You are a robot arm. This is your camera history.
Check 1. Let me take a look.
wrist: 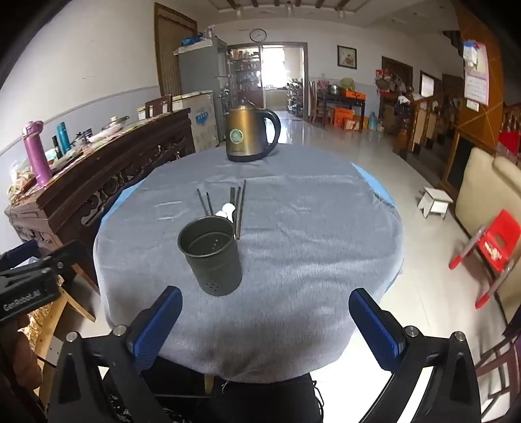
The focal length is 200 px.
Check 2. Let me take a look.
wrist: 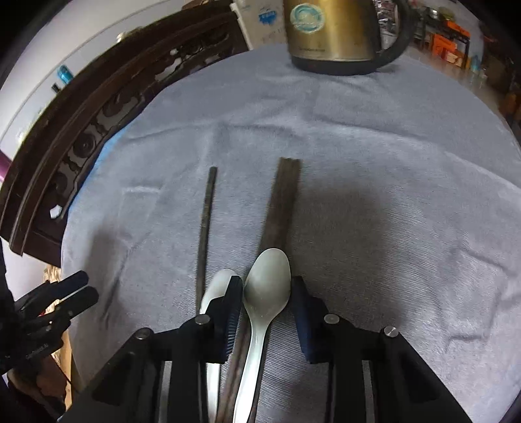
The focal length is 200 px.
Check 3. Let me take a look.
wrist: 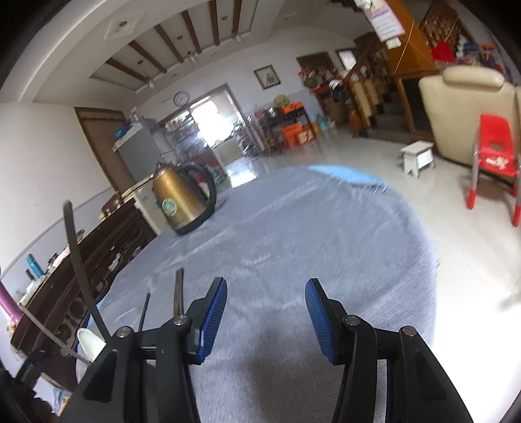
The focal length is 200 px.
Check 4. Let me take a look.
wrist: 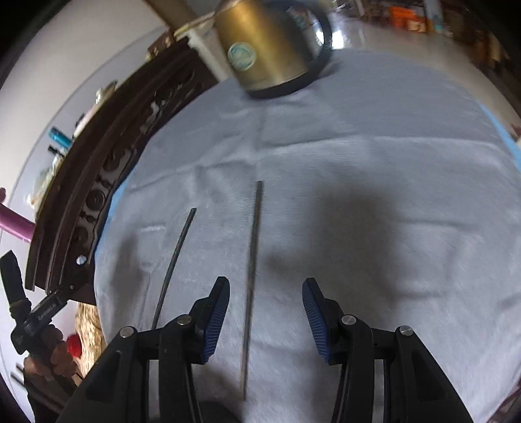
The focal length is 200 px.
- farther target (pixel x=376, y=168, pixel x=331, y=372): pixel x=376, y=168
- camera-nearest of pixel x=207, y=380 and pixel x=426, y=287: pixel x=426, y=287
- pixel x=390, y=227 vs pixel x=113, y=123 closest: pixel x=390, y=227
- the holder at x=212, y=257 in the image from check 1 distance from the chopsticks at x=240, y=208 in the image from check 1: 23 centimeters
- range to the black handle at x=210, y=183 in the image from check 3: 57 centimeters
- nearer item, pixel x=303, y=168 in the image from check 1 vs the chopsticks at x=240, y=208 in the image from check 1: the chopsticks at x=240, y=208 in the image from check 1
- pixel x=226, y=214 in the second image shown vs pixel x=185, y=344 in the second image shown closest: pixel x=185, y=344 in the second image shown
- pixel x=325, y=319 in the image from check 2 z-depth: 8 centimeters
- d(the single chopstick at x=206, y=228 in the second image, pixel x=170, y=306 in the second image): 7 centimeters
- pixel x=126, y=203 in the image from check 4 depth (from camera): 37 centimeters
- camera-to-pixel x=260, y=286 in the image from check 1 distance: 29 centimeters
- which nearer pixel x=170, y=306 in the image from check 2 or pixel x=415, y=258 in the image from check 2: pixel x=415, y=258 in the image from check 2
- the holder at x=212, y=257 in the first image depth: 23 centimeters
